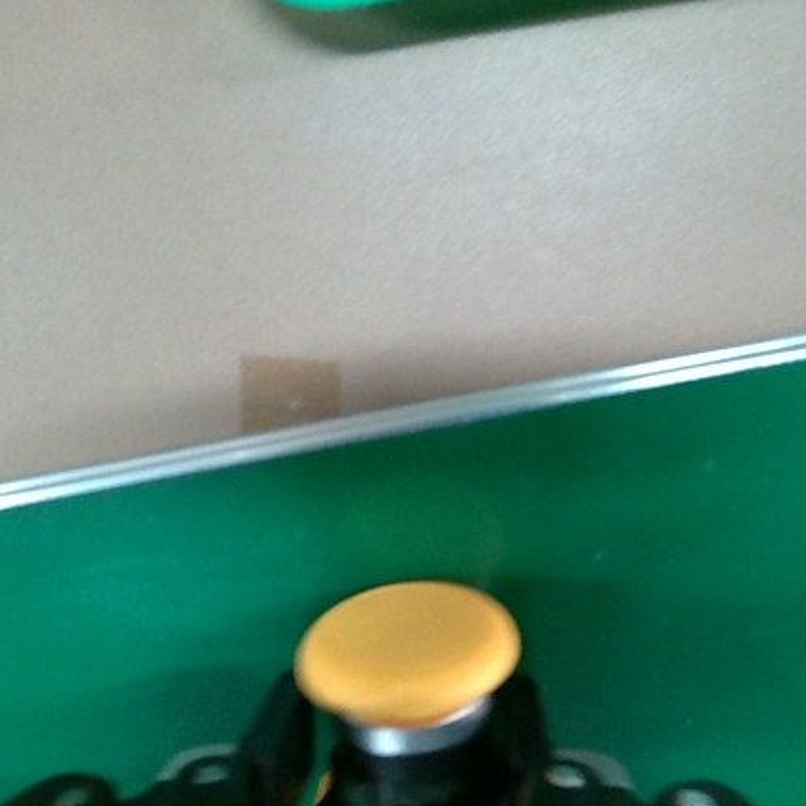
The estimated depth of the green tray located at 769,557 from the camera is 0.141 meters.
Looking through the camera, the yellow-capped button is about 0.129 meters away.
The yellow-capped button has a width of 0.040 meters.
Between the green tray located at 769,557 and the yellow-capped button located at 408,652, the distance is 0.072 meters.
